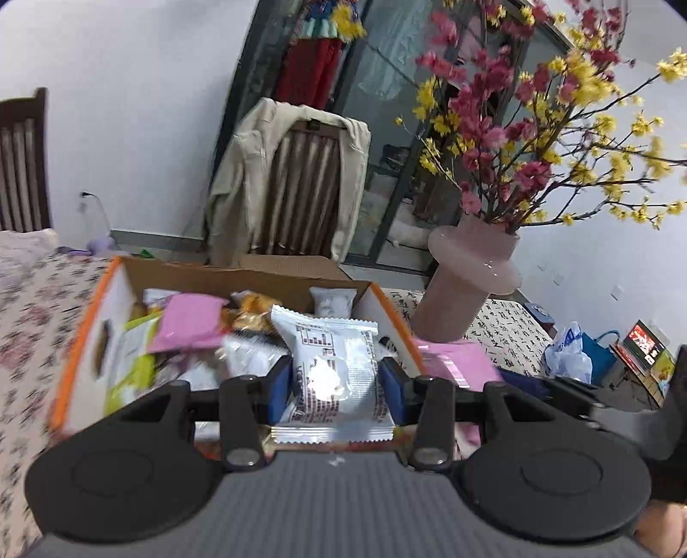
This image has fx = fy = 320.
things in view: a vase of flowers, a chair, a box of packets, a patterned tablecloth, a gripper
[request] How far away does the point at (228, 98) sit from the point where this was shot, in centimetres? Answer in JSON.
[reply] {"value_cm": 129.2}
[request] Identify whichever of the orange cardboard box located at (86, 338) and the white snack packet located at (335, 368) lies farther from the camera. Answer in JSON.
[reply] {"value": "orange cardboard box"}
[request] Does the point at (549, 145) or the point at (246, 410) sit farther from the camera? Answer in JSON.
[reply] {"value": "point at (549, 145)"}
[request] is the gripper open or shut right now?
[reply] it's partly open, with its jaws on either side of a packet.
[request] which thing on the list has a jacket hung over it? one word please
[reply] chair
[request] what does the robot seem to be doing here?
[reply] it seems to be moving a packet into or out of a box of packets.
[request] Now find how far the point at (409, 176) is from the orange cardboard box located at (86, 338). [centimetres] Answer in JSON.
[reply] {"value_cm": 194.4}
